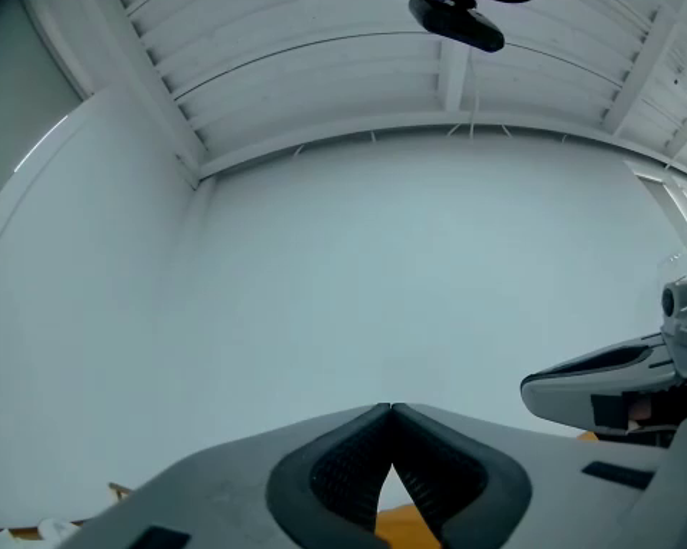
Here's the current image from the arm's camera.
Distance of pixel (512,334) from the lens? Tell me briefly.
Answer: Depth: 67.2 centimetres.
From the camera's point of view, is pixel (260,191) more than 70 centimetres away?
Answer: yes
What's the depth to pixel (310,400)? Tell me briefly.
Answer: Estimated at 72.6 centimetres.
Which is more close to camera, pixel (278,166) or pixel (507,228)? Tell me briefly.
Answer: That's pixel (507,228).
